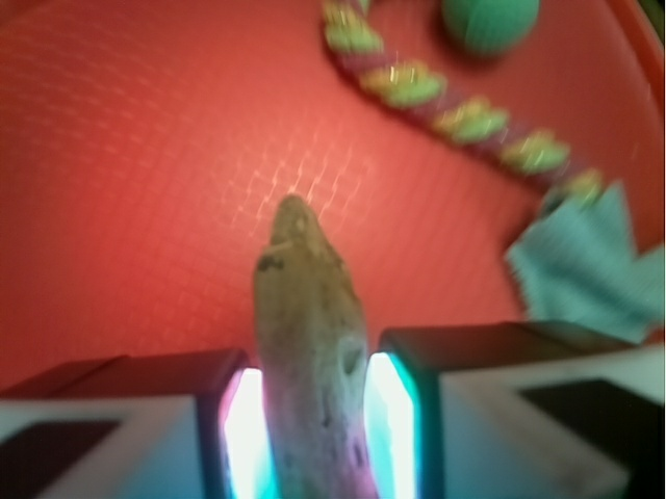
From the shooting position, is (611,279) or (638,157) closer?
(611,279)

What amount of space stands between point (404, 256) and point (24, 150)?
172mm

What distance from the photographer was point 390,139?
15.2cm

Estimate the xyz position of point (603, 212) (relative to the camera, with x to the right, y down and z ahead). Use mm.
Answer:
(127, -19, 143)

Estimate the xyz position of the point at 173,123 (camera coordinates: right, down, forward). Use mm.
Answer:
(-61, -56, 143)

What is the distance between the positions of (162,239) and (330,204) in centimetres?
7.3

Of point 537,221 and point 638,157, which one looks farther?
point 638,157

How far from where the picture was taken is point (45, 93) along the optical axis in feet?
0.45

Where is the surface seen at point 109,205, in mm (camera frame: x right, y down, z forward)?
(-87, -21, 141)

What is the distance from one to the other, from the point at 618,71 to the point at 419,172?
0.13 metres

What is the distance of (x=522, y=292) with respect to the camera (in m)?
0.16

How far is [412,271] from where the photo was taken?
0.503ft

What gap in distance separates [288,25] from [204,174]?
76 mm

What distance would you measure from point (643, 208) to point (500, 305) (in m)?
0.10

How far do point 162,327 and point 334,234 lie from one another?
0.273 ft

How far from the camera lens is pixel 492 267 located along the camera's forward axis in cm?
15.7

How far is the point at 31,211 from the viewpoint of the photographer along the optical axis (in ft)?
0.45

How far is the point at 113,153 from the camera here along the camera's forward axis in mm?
141

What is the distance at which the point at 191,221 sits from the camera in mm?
144

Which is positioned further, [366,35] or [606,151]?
[606,151]

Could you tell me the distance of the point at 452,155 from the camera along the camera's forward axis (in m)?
0.15
